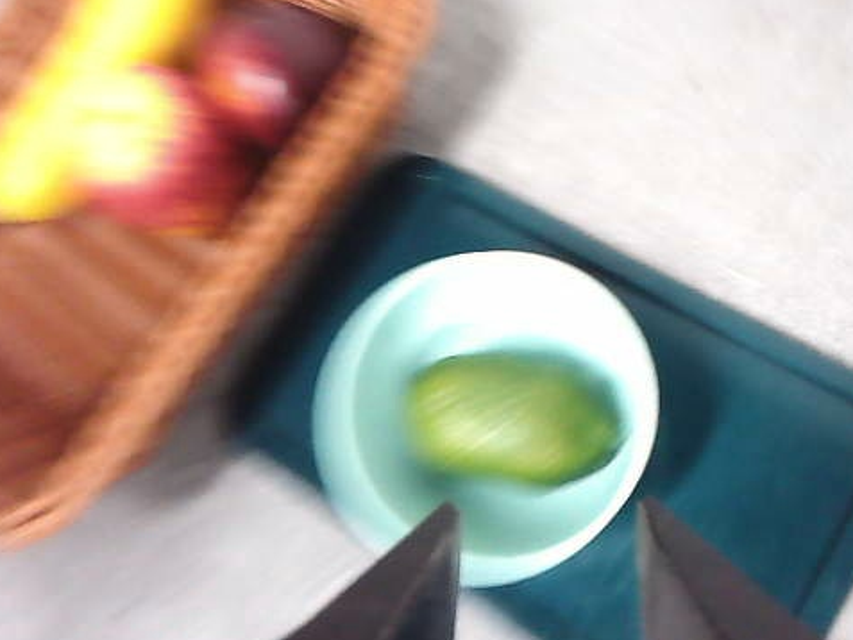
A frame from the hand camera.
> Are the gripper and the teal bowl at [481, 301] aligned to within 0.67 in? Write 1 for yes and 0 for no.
0
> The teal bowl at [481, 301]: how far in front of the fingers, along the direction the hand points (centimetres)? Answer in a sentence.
The gripper's remaining advance to be level with the teal bowl at [481, 301] is 20.2 cm.
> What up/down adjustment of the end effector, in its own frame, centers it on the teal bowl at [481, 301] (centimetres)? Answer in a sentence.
The up/down move of the end effector in its own frame that lines it up with the teal bowl at [481, 301] is 3.2 cm down.
